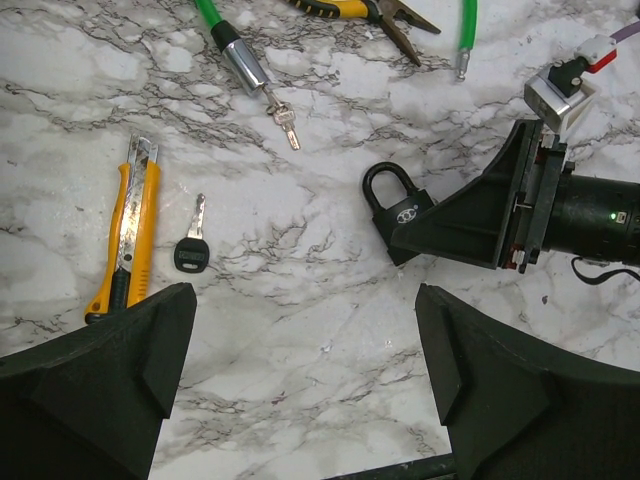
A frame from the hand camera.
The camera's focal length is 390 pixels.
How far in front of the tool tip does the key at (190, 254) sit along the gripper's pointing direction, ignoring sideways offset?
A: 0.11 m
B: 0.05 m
A: 0.11 m
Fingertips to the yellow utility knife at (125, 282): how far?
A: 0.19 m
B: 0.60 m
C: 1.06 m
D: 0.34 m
A: 0.19 m
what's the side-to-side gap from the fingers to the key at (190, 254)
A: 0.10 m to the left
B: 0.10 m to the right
A: 0.10 m to the left
